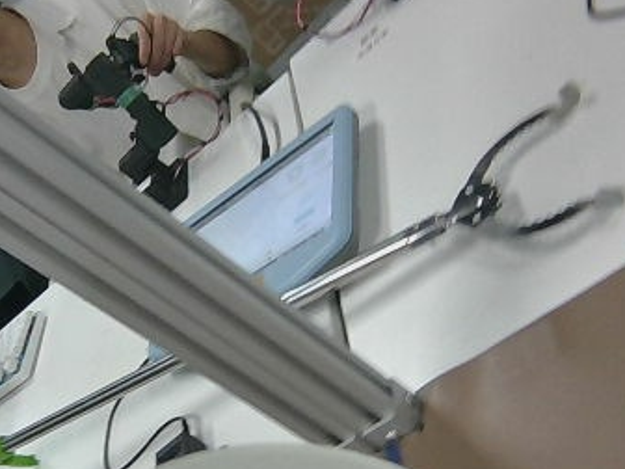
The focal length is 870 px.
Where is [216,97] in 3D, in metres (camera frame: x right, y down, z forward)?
(-0.147, -0.210, 1.334)

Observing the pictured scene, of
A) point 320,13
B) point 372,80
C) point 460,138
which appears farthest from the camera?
point 320,13

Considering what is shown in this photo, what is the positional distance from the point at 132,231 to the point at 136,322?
0.203 ft

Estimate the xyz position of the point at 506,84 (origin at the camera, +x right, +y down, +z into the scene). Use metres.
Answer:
(0.177, -0.137, 0.837)

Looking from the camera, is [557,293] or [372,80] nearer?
[557,293]

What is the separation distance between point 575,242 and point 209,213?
488 millimetres

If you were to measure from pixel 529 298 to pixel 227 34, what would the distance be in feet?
3.087

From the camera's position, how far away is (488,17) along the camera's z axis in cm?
91.6

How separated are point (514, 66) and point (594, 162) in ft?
0.567

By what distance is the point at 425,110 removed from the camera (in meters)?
0.902

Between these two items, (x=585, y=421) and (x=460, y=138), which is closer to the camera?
(x=585, y=421)

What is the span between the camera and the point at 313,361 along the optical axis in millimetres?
513

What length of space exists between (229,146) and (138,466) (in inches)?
18.18

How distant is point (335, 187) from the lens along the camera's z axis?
2.855 feet

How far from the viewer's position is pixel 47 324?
1.277 metres

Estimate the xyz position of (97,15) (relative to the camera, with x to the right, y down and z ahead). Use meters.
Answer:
(-0.371, -0.378, 1.488)

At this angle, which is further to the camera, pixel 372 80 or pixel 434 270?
pixel 372 80

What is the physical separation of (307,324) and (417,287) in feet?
0.859

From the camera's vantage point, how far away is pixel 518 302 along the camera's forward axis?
2.214 feet

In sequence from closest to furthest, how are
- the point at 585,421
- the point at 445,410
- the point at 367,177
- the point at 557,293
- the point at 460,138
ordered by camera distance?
the point at 585,421 < the point at 445,410 < the point at 557,293 < the point at 460,138 < the point at 367,177

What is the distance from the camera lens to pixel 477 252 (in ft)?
2.414

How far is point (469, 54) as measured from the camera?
0.902 metres

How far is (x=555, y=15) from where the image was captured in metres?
0.843
